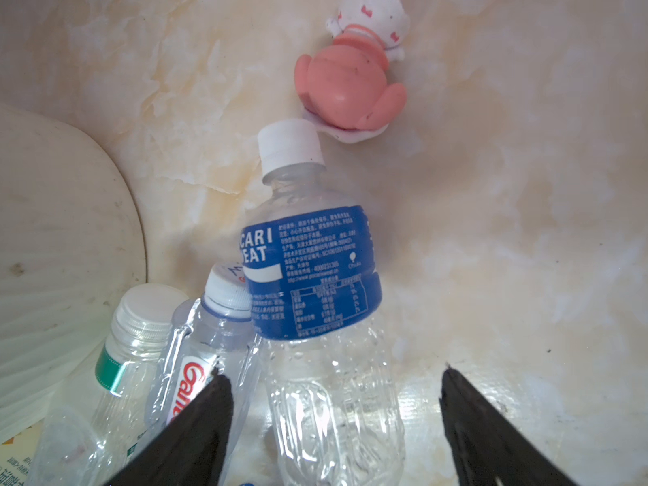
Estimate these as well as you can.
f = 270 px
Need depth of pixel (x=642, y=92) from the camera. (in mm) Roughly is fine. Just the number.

117

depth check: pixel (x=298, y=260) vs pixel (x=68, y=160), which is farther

pixel (x=68, y=160)

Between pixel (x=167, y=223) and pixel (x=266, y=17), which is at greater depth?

pixel (x=167, y=223)

